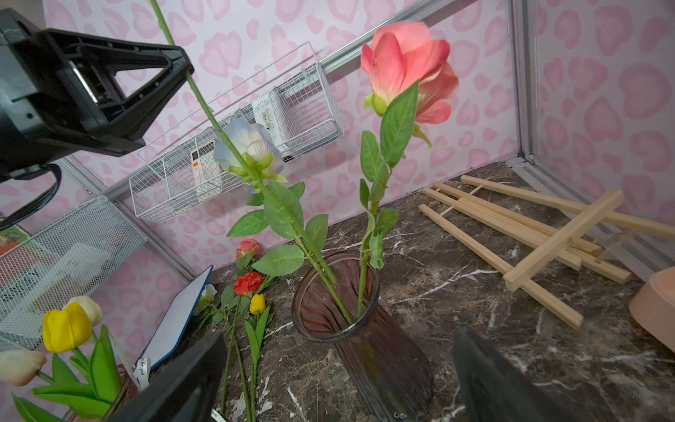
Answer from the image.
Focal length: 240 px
- If the wrist camera were rolled a half turn about its viewing axis before the shot, which side of the white-blue rose at (249,146) would the shorter pink rose at (409,69) appear on, right or left?
[A] right [B] left
- B
- Told to pick the object farther right in the photo, which should the robot choose: the white-blue rose at (249,146) or the shorter pink rose at (409,69)?
[A] the white-blue rose [B] the shorter pink rose
- B
